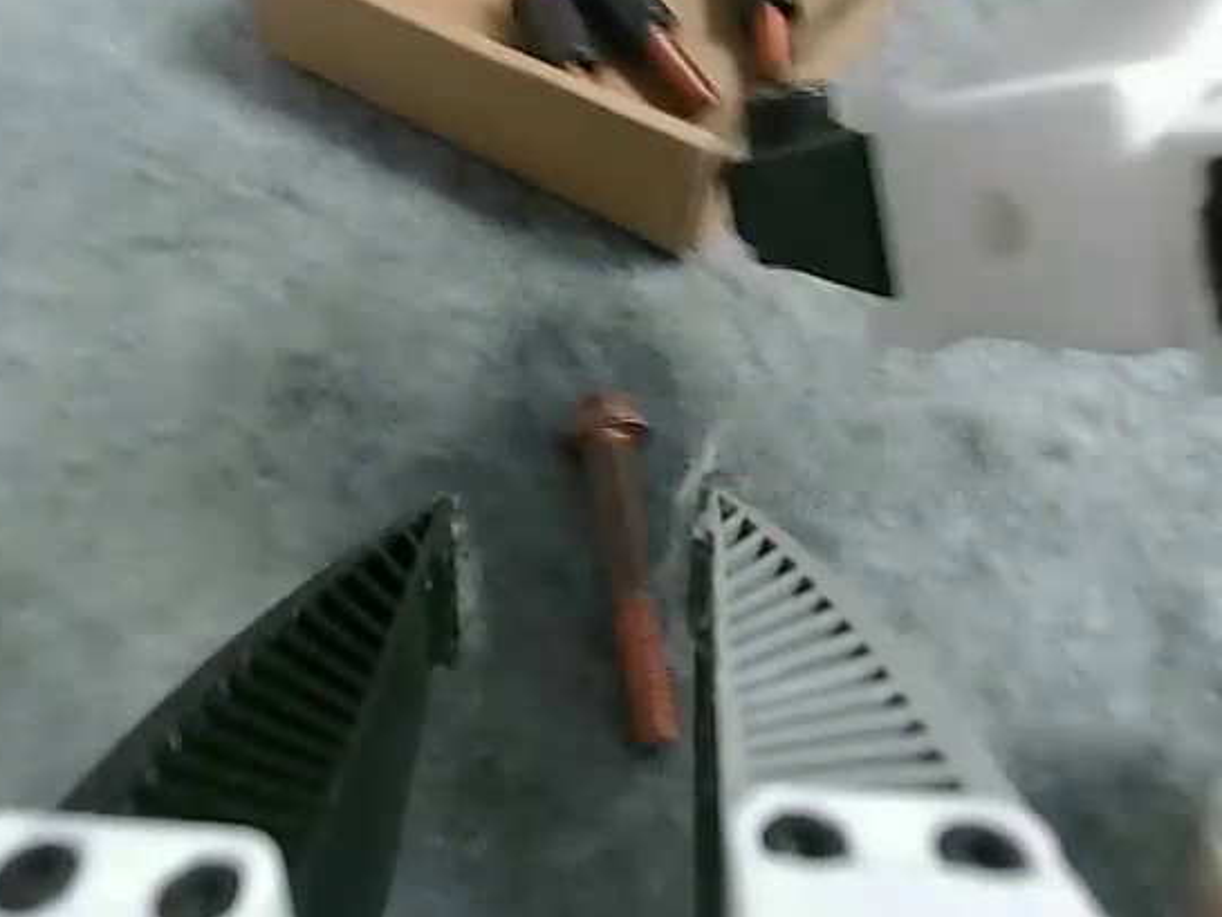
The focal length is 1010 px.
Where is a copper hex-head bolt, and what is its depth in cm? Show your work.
Location: (611, 429)
Edge pixels: (605, 396), (642, 748)
Apparent size = sqrt((642 - 605)^2 + (748 - 396)^2) = 354 px
True size ≈ 7.4 cm
Depth = focal length * true size / apparent size = 1010 * 7.4 / 354 = 21.1 cm
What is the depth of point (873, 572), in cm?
20.9
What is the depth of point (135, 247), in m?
0.264
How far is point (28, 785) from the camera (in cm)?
18.8
